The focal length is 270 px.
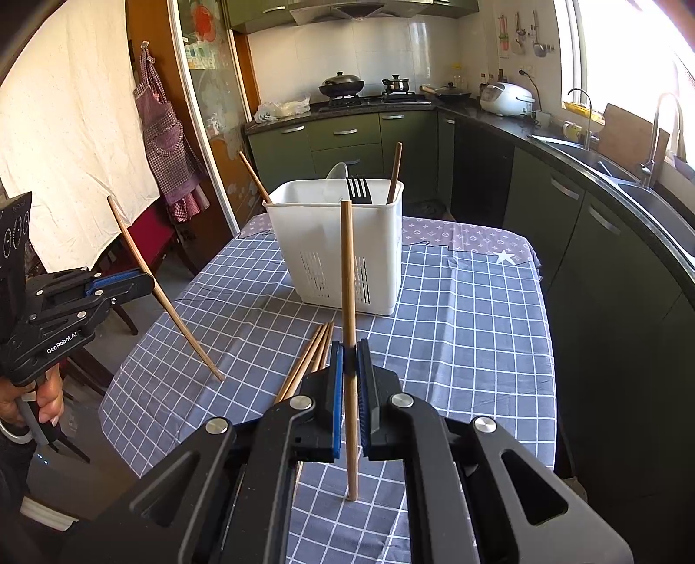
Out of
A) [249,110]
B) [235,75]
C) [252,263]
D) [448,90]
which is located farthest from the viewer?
[249,110]

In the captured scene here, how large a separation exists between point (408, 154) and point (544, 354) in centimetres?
170.2

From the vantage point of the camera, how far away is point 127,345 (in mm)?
1263

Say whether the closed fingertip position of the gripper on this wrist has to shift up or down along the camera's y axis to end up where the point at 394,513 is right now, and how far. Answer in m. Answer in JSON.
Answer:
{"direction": "down", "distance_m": 0.162}

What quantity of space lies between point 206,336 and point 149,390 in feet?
0.406

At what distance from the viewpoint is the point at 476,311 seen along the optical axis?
316 millimetres

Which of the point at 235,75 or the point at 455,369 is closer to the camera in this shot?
the point at 455,369

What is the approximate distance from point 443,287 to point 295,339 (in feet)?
0.687

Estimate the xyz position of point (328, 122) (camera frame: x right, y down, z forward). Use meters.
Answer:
(-0.107, -1.034, 1.456)

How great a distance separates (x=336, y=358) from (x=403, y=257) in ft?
1.077

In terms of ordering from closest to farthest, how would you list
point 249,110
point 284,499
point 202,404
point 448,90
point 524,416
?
point 284,499 → point 524,416 → point 202,404 → point 448,90 → point 249,110

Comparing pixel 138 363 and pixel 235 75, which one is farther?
pixel 235 75

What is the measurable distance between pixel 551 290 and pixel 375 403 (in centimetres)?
95.1

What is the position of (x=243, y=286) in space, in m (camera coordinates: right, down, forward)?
(-0.166, 0.000, 0.416)

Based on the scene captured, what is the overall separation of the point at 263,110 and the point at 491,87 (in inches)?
59.51

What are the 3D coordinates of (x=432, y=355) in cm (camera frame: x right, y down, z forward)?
(9.7, 7.7, 28.1)

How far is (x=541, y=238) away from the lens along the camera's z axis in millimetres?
744

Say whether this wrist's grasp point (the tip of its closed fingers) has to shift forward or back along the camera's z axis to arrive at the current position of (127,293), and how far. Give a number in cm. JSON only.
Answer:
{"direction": "forward", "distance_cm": 2.0}

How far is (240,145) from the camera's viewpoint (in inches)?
56.49

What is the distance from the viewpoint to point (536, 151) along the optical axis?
2.100ft

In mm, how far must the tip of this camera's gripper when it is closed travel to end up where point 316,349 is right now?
187

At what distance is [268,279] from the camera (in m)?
0.420

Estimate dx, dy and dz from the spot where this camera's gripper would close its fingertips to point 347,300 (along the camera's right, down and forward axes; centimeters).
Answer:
(0.0, -2.9, 0.5)

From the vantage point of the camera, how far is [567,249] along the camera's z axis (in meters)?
0.610

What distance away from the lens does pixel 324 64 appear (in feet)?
5.059

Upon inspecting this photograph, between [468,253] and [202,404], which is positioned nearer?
[202,404]

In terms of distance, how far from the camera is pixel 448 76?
1.573 meters
